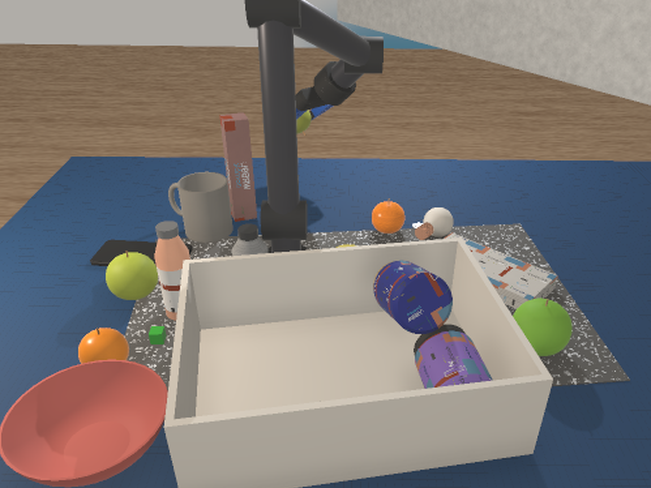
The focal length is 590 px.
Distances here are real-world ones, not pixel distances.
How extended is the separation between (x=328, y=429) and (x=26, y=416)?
0.357 metres

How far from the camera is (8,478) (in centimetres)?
66.4

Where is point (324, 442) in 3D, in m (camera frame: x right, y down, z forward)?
(-0.001, 0.208, 0.609)

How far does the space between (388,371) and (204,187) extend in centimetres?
54.0

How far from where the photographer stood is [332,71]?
112.7cm

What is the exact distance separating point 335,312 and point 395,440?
11.64 inches

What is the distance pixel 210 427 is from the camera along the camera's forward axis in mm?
574

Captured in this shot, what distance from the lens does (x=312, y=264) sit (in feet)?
2.762

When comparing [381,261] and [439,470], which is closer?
[439,470]

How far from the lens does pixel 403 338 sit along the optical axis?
848mm

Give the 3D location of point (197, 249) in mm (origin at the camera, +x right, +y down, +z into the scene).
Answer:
(-229, 11, 1073)

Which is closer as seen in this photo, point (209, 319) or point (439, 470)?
point (439, 470)

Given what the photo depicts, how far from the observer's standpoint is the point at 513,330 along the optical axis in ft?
2.238

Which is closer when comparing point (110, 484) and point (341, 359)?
point (110, 484)

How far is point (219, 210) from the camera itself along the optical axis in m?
1.075

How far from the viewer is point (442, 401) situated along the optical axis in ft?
1.976

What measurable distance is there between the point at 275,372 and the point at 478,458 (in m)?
0.286
